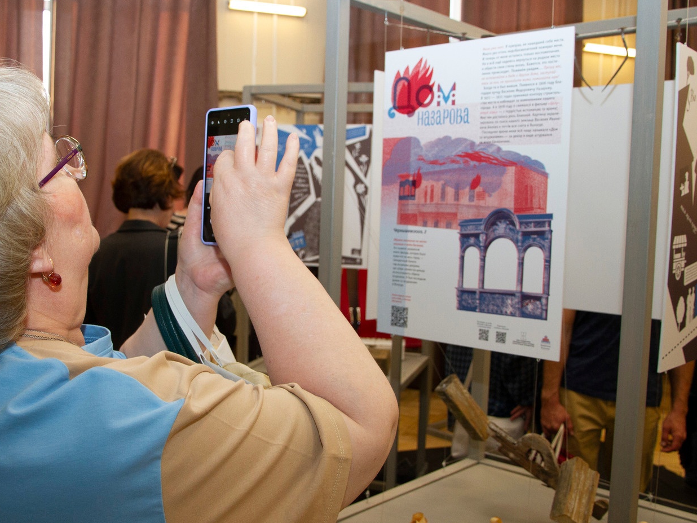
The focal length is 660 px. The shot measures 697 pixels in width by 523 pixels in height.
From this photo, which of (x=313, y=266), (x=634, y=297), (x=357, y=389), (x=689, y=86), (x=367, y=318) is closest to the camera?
(x=357, y=389)

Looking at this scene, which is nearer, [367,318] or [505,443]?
[505,443]

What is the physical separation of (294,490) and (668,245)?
1120 mm

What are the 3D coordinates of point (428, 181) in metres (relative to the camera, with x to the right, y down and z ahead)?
(0.18, -0.18, 1.55)

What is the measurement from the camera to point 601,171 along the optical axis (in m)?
1.58

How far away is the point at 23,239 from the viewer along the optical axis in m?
0.62

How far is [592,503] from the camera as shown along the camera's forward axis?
5.11 ft

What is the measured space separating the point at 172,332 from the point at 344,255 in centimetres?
256

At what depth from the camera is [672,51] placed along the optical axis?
355 cm

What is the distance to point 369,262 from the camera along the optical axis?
199 cm

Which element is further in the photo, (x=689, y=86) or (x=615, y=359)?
(x=615, y=359)

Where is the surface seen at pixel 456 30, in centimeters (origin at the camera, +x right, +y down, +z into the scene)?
(34, -74, 214)

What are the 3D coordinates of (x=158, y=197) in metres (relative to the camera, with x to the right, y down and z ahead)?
(-0.76, -0.26, 2.59)

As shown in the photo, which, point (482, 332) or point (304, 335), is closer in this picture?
point (304, 335)

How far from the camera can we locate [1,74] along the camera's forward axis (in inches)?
26.7

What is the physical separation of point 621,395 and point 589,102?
2.38 ft

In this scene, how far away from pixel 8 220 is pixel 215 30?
437 centimetres

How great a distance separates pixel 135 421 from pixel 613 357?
2.07 metres

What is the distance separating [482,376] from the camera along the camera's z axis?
2.42m

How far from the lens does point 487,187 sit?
1.46 m

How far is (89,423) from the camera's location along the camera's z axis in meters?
0.56

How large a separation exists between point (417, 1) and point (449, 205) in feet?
13.3

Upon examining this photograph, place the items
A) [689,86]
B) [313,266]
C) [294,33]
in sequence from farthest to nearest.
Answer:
[294,33] > [313,266] > [689,86]
